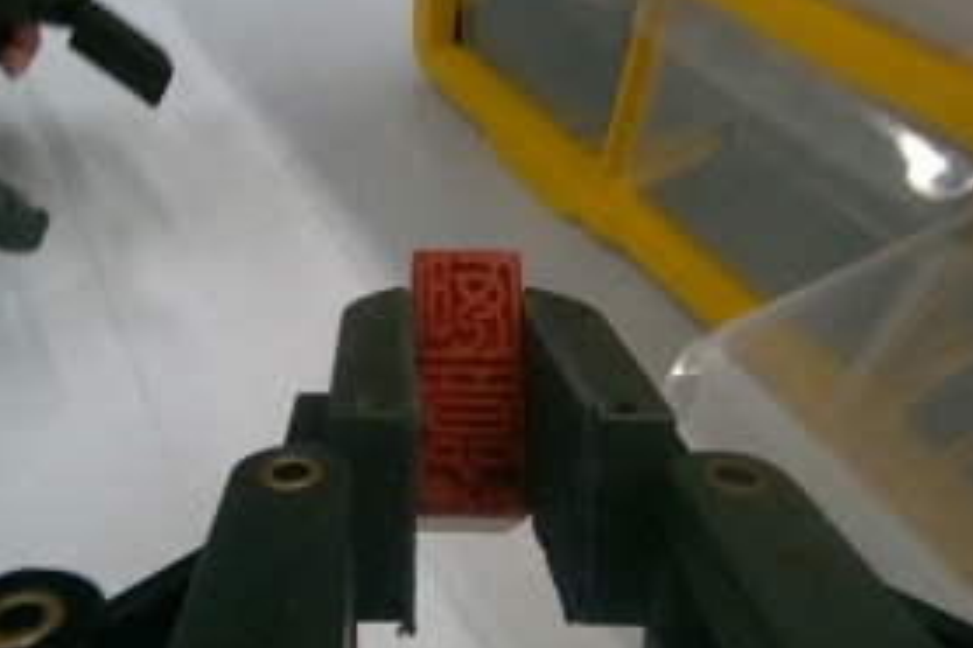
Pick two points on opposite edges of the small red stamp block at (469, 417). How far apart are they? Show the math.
Physical size ~ 3.3 cm
Opposite edges: (464, 252), (473, 515)
Size in the image = sqrt((473 - 464)**2 + (515 - 252)**2) = 263 px
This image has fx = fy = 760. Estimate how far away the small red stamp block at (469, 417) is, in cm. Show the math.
Distance = focal length * physical size / size in the image = 760 * 3.3 / 263 = 9.5 cm
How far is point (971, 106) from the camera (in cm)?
16.6
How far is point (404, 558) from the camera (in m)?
0.076
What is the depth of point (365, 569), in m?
0.076
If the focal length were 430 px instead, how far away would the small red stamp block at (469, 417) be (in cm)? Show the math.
Distance = focal length * physical size / size in the image = 430 * 3.3 / 263 = 5.4 cm
